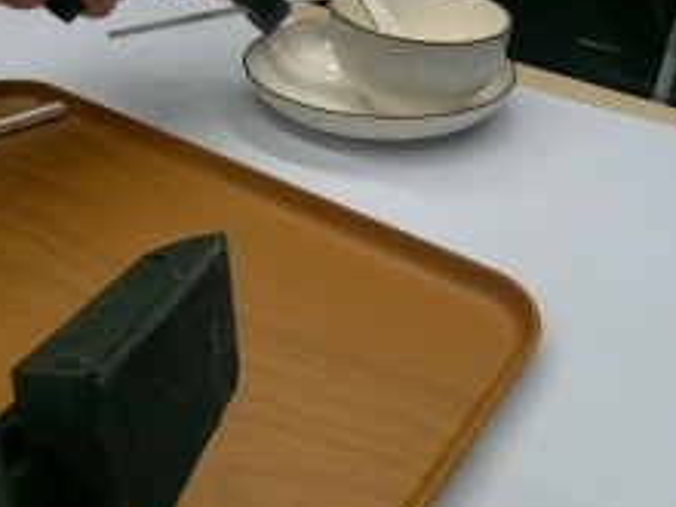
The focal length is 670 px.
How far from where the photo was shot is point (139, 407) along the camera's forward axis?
75 millimetres

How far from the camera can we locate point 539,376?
0.844 ft

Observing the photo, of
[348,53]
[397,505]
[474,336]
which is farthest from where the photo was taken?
[348,53]

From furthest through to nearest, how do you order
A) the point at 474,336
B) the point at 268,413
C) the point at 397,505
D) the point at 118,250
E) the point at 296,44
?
1. the point at 296,44
2. the point at 118,250
3. the point at 474,336
4. the point at 268,413
5. the point at 397,505

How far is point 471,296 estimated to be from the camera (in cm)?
29.2

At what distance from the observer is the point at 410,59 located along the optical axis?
370 millimetres

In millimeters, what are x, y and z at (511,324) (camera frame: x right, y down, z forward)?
(74, 30, 276)

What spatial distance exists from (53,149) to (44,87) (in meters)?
0.068

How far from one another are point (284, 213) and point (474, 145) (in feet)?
0.462

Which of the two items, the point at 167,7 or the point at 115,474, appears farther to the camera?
the point at 167,7

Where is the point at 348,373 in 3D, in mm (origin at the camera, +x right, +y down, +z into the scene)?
(5, 45, 257)

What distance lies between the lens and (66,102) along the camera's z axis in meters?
0.434

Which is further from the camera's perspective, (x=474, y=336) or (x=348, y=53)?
(x=348, y=53)

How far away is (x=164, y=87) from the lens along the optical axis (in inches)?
18.77

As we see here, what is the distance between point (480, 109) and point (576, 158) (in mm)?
72

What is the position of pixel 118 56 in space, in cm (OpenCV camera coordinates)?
(-16.2, -14.8, 52.2)

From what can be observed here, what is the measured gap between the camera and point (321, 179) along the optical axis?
38.0 cm

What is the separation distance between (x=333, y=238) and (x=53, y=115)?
0.208 meters

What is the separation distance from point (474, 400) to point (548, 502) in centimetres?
4.5

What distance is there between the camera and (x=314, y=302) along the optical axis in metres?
0.290

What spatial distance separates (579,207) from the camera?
357 millimetres

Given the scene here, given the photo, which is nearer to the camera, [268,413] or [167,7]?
[268,413]

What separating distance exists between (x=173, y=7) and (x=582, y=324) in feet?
1.633
